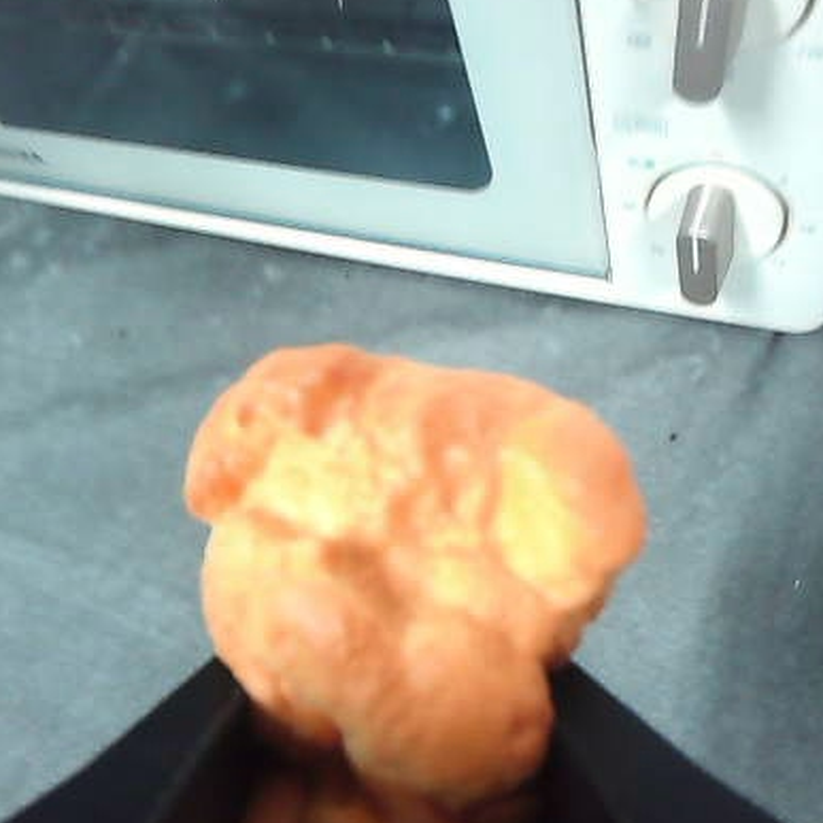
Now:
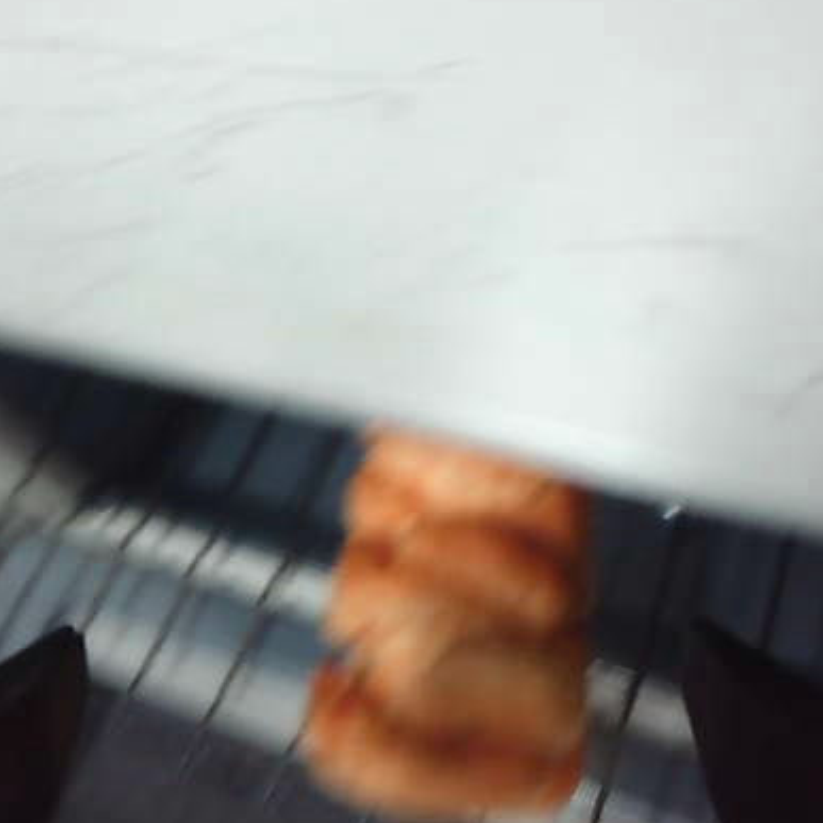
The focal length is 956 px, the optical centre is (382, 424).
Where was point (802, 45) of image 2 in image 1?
out of view
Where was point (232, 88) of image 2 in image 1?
out of view
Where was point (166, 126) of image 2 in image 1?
out of view
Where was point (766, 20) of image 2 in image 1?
out of view
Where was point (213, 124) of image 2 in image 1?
out of view
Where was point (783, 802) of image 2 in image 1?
on the gripper
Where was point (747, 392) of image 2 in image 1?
out of view
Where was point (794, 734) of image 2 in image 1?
on the gripper
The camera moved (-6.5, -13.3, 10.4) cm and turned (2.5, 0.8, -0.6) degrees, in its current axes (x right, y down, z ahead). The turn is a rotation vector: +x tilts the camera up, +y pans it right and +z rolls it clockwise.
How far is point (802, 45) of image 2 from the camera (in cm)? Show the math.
Match in image 1: out of view, so can't triangulate
Estimated depth ≈ 12.1 cm
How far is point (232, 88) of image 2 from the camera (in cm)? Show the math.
Match in image 1: out of view, so can't triangulate
Estimated depth ≈ 14.8 cm
